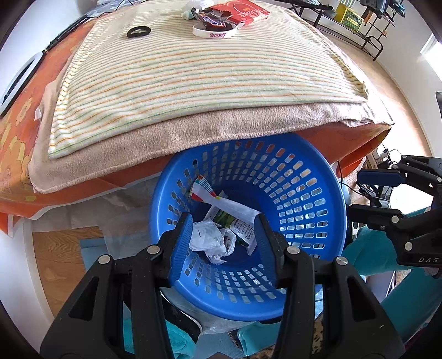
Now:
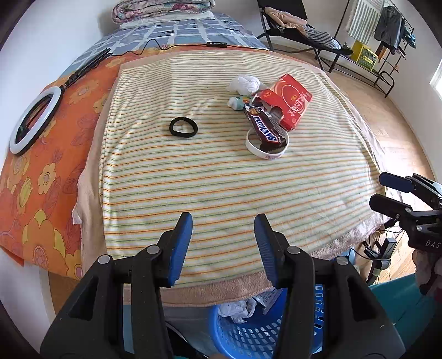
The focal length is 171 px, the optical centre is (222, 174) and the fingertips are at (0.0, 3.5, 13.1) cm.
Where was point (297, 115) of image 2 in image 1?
[248, 17]
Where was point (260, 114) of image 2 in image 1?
[209, 15]
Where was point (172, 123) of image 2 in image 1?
[130, 31]
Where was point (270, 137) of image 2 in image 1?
[214, 23]
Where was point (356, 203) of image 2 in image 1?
[327, 84]
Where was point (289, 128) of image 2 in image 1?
[238, 21]
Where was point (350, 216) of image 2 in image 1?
[320, 90]
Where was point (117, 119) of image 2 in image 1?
[87, 45]
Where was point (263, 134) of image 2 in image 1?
[208, 22]
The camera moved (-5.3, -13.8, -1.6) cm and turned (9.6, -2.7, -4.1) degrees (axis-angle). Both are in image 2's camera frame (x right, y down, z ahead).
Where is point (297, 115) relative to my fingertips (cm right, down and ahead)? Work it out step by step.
In image 1: (248, 17)
Lens distortion: too large to triangulate
Estimated depth: about 26.1 cm
Right of the camera: about 12.9 cm
Down from the camera: about -10.1 cm
From the fingertips = (right, down, depth) - fingertips = (12.9, -10.1, 26.1) - (0.0, 3.5, 13.1) = (12.9, -13.6, 13.0) cm
Would closing now pinch that exact spot? no
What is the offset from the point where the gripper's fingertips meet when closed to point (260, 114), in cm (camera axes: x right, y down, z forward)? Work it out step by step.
In image 1: (209, 15)
Lens distortion: too large to triangulate
Estimated depth: about 24.8 cm
Right of the camera: about 5.9 cm
Down from the camera: about -9.3 cm
From the fingertips = (right, down, depth) - fingertips = (5.9, -9.3, 24.8) - (0.0, 3.5, 13.1) = (5.9, -12.8, 11.7) cm
Would closing now pinch that exact spot? no
